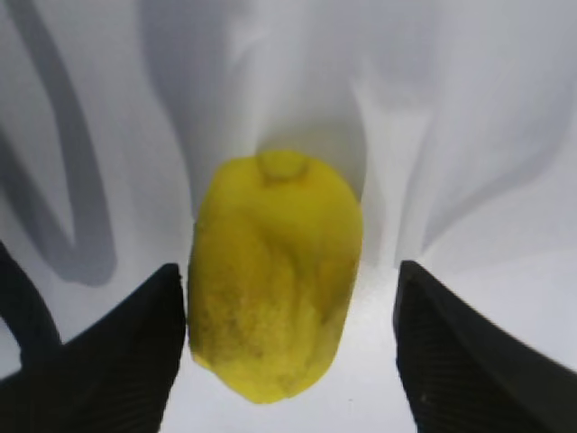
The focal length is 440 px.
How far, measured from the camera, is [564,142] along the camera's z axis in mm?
119

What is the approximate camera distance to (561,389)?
6.5 cm

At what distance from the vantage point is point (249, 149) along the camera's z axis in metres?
0.137

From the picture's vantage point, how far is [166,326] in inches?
4.03

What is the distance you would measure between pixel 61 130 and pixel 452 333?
13.2 centimetres

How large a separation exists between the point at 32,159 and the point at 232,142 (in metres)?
0.074

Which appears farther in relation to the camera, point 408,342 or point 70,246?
point 70,246

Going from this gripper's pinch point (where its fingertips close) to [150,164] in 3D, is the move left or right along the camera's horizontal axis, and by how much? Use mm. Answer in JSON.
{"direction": "left", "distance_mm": 45}

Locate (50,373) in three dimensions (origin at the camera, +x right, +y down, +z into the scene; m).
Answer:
(-0.038, 0.027, 0.071)

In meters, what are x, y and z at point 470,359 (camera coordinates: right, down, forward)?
(0.030, 0.027, 0.075)

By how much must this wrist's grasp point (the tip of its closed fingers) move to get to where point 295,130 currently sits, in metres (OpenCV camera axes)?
(0.003, -0.046, 0.011)

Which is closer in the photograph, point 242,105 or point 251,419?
point 242,105

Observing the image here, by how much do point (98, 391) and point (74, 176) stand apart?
10.5 cm

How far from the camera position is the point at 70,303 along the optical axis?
0.605 ft

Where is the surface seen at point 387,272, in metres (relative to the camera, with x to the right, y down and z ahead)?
(0.032, 0.024, 0.147)

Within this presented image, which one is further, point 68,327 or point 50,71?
point 68,327

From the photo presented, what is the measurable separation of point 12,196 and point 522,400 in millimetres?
173

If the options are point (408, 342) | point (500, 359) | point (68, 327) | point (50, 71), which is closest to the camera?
point (500, 359)

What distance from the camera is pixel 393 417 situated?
0.174 meters

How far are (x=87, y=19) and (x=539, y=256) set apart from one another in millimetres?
151

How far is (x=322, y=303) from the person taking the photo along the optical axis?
0.111 meters

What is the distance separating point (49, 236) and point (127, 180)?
0.046 metres

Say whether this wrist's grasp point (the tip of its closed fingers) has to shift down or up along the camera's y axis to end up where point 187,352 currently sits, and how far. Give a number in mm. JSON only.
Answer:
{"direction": "down", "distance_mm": 37}

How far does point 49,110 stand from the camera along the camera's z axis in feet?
0.469

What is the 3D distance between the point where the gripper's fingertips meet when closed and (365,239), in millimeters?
36

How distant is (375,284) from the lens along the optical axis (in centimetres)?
15.0

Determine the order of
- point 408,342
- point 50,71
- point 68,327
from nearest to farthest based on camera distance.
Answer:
point 408,342 → point 50,71 → point 68,327
